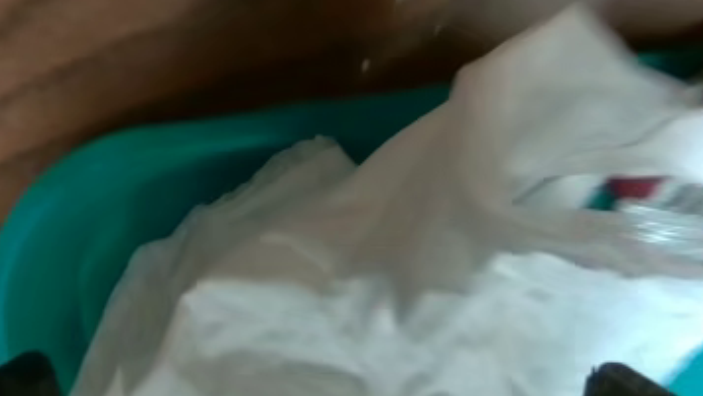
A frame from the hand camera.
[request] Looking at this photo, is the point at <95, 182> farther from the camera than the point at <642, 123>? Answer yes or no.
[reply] Yes.
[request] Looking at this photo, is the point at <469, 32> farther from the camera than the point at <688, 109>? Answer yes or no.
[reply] Yes.
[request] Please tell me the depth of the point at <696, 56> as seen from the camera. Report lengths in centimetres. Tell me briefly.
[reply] Maybe 12 cm.
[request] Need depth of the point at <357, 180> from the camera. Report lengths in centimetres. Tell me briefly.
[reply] Looks like 11 cm.
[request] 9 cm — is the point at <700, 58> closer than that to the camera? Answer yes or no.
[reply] No.
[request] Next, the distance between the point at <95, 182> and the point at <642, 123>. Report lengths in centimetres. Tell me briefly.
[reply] About 10 cm.
